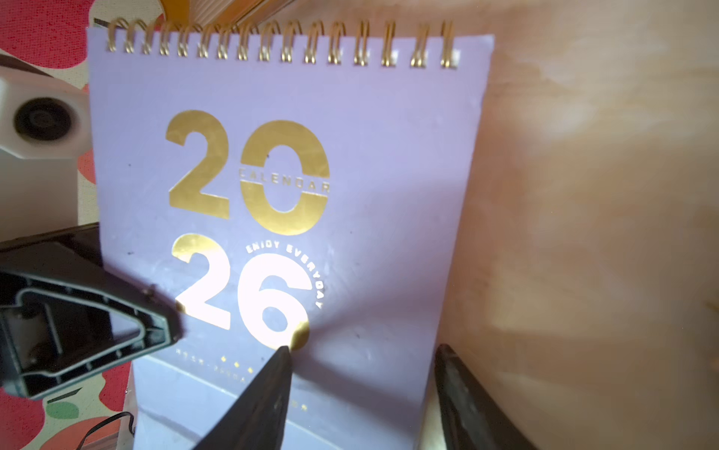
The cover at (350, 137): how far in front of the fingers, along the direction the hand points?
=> 16 mm
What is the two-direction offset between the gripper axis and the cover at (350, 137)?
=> left: 4 mm, then up: 74 mm
